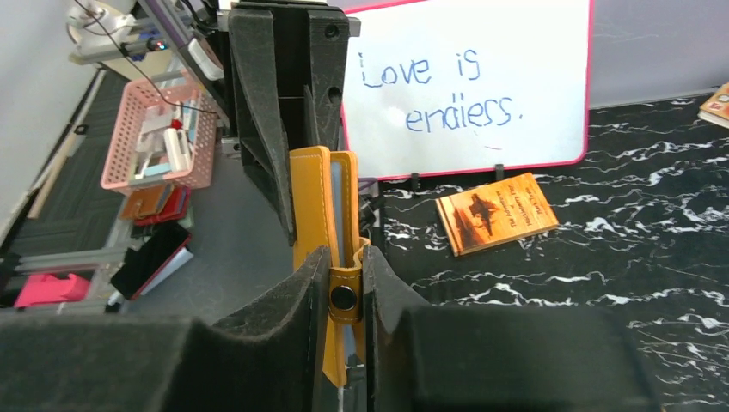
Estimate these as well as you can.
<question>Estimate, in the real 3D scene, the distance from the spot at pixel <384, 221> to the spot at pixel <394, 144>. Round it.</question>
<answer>0.14 m</answer>
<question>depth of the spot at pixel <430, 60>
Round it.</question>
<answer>0.63 m</answer>
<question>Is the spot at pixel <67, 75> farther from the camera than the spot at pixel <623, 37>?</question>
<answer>yes</answer>
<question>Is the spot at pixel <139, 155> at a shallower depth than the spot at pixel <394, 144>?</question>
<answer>no</answer>
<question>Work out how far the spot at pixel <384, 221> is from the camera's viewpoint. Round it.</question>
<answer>0.69 m</answer>
